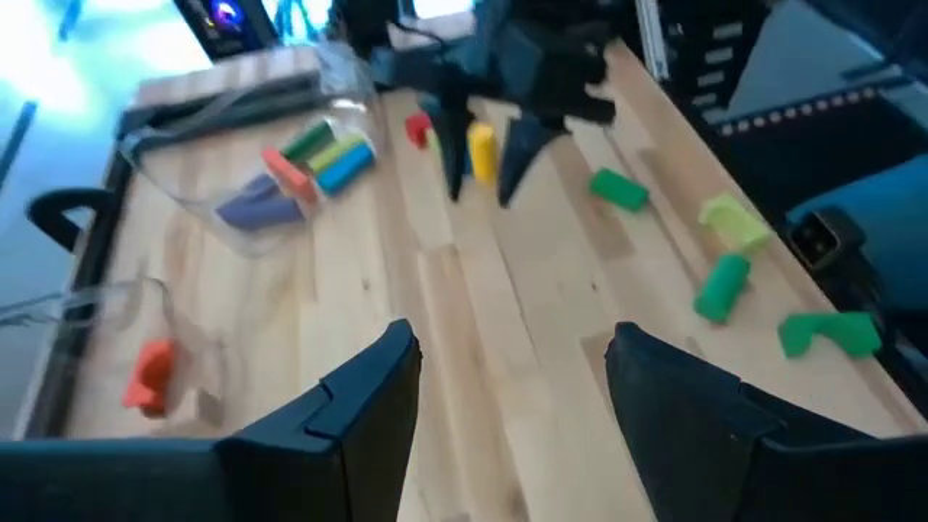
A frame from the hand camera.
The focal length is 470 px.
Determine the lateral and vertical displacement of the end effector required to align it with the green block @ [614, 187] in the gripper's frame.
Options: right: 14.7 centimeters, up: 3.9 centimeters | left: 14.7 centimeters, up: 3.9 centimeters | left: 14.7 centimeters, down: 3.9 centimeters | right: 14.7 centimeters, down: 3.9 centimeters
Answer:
right: 14.7 centimeters, down: 3.9 centimeters
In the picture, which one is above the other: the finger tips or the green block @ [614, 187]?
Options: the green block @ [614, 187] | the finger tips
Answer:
the green block @ [614, 187]
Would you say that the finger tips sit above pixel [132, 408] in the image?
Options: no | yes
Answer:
yes
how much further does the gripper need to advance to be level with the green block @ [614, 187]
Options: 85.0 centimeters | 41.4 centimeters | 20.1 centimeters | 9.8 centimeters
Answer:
41.4 centimeters
